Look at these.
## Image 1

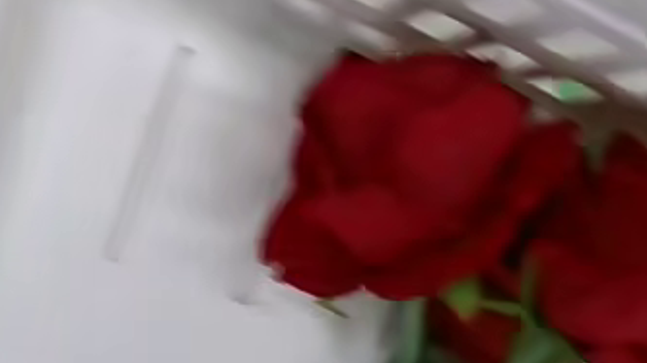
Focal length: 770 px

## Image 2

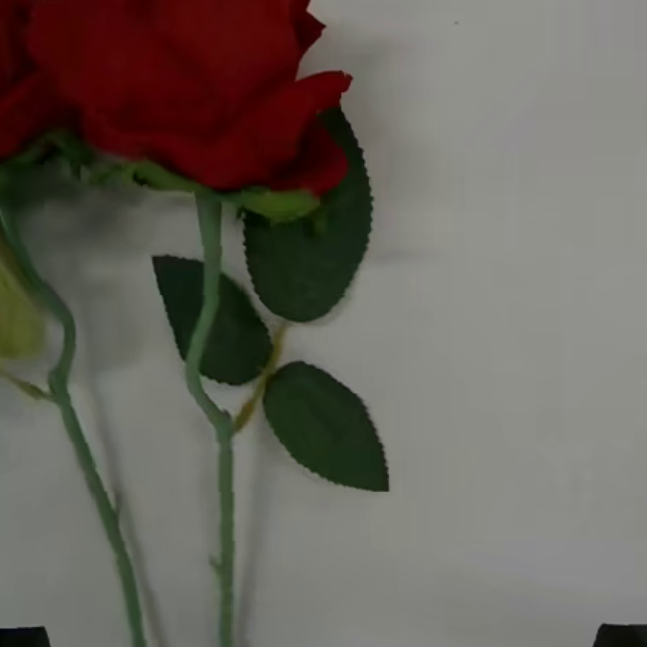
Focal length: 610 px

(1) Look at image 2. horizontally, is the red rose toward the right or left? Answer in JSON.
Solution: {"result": "left"}
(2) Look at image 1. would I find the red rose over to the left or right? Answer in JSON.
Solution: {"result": "right"}
